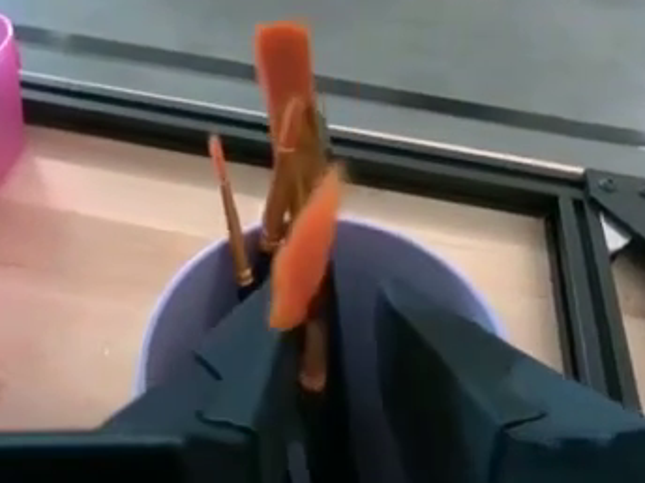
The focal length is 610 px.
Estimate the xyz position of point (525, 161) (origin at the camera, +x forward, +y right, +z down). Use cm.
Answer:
(33.2, 10.9, -4.3)

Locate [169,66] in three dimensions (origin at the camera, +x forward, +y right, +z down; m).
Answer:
(1.682, -0.435, -0.498)

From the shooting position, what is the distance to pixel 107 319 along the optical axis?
0.26 m

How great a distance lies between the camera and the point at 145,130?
322 millimetres

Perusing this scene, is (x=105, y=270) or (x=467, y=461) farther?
(x=105, y=270)

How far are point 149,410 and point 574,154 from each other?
174.3 cm

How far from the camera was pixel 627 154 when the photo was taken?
166.8cm

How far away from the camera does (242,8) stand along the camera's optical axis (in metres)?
1.89

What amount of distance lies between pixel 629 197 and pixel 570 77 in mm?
1713

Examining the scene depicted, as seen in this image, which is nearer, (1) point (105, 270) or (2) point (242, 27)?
(1) point (105, 270)

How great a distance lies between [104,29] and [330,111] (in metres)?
0.74

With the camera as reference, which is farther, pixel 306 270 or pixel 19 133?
pixel 19 133

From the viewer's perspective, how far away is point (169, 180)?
314mm

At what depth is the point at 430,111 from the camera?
5.534 feet

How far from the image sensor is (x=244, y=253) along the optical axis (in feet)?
0.44

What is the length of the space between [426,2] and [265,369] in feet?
7.00

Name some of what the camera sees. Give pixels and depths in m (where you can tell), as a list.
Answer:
- lavender cup (184, 317): 0.130 m
- orange-handled paintbrush (297, 227)

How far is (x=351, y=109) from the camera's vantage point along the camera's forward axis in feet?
5.44
